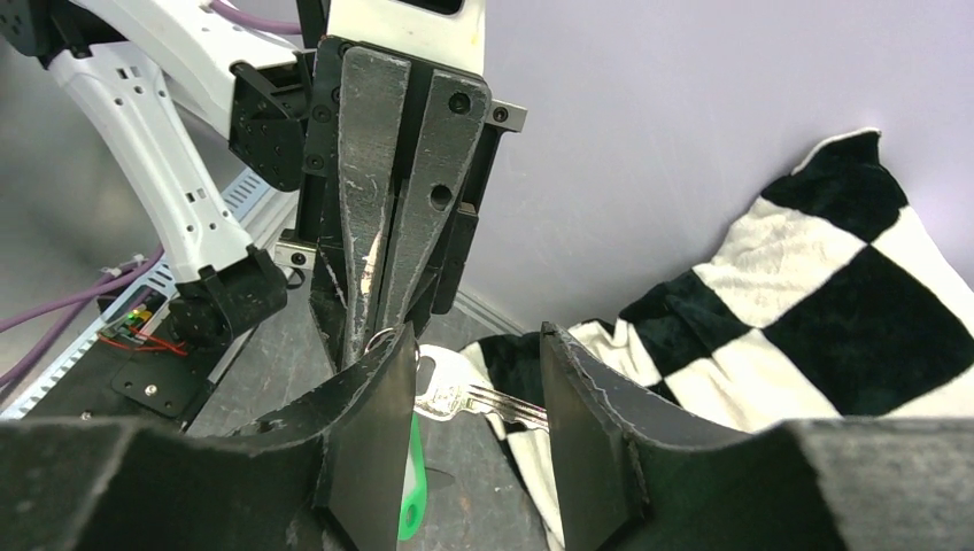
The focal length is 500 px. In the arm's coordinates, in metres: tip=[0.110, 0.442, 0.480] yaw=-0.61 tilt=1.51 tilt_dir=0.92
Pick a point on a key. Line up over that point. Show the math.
Key: at (455, 367)
Where the gripper would land: (183, 526)
Gap right in the picture ≈ 0.001 m
Gap up in the picture ≈ -0.007 m, ignoring height (the point only appears above the landing spot because of the viewpoint)
Picture right, in the arm's axes = (cos(yaw), sin(yaw)) = (cos(-0.61), sin(-0.61)) = (0.820, -0.573)
Picture up, in the arm's axes = (-sin(yaw), cos(yaw)) = (0.573, 0.820)
Move = gap right · picture right + gap up · picture up = 0.001 · (0.820, -0.573) + (-0.007) · (0.573, 0.820) = (-0.003, -0.006) m
New position = tip + move = (0.110, 0.442) + (-0.003, -0.006) = (0.107, 0.436) m
Distance to move = √((-0.003)² + (-0.006)²) = 0.007 m
Lined up before the move (within 0.02 m)? 0.007 < 0.02, so yes
